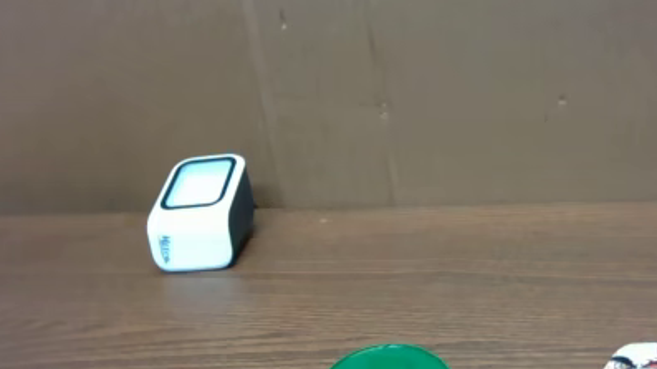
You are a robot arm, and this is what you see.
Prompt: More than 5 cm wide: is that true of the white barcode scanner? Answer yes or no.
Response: Yes

